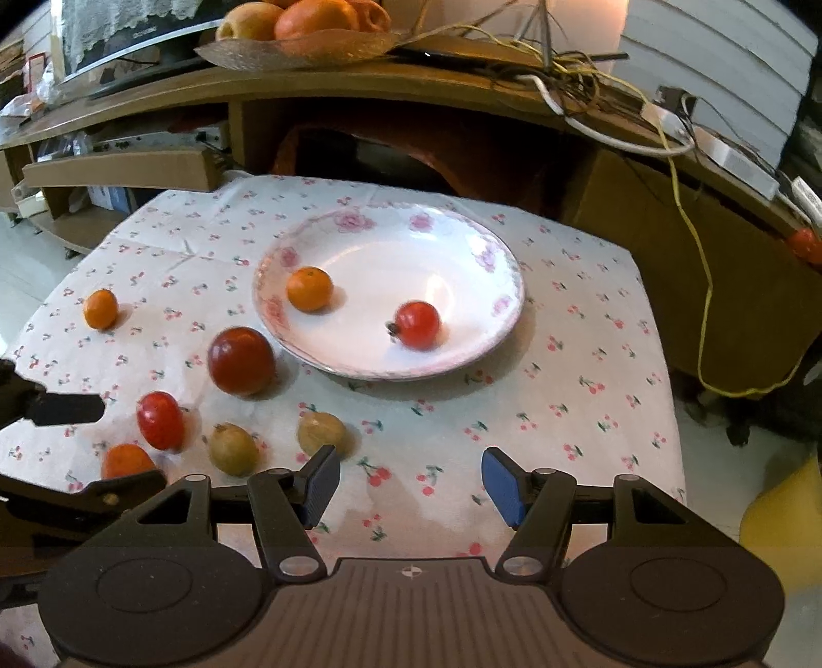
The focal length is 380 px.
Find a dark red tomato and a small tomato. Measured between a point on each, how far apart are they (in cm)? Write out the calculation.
Dark red tomato: at (241, 360), depth ≈ 19.6 cm
Small tomato: at (417, 325), depth ≈ 22.3 cm
Difference across the image ≈ 10.0 cm
Depth difference = 22.3 - 19.6 = 2.7 cm
Distance = sqrt(difference across the image^2 + depth difference^2) = sqrt(10.0^2 + 2.7^2) = 10.4 cm
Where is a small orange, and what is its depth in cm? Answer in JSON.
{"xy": [100, 308], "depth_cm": 22.3}
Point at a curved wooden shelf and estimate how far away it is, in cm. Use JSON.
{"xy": [462, 92], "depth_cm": 28.4}
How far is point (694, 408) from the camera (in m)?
0.565
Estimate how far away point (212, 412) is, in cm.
20.7
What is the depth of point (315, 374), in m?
0.230
